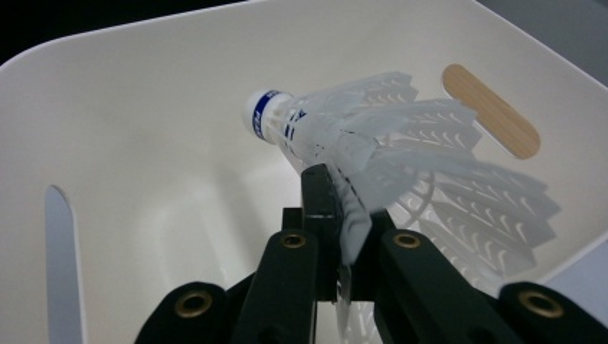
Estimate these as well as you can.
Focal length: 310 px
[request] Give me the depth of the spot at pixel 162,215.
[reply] 24.5 cm
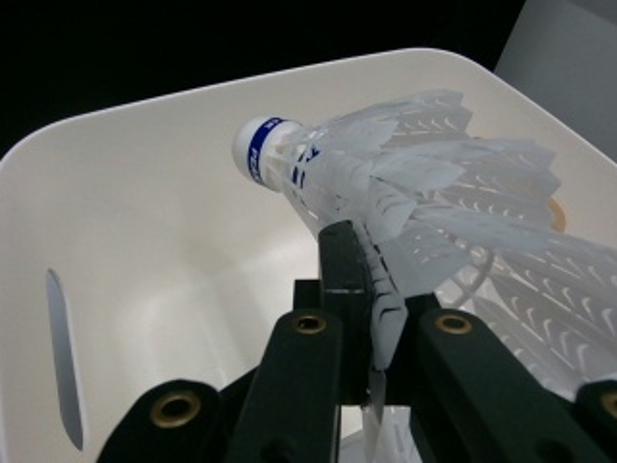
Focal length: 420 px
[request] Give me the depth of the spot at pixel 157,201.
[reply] 25.1 cm
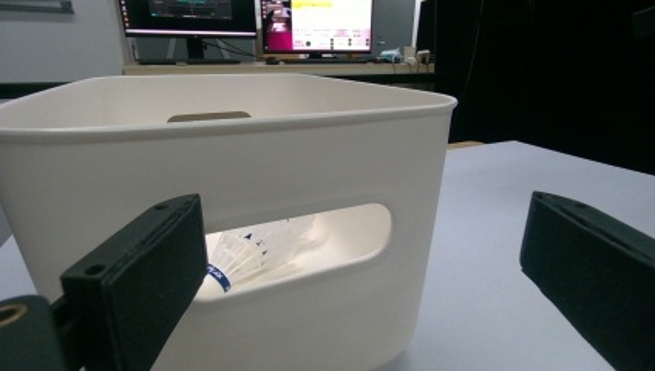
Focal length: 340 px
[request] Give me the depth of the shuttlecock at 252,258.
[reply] 28.1 cm
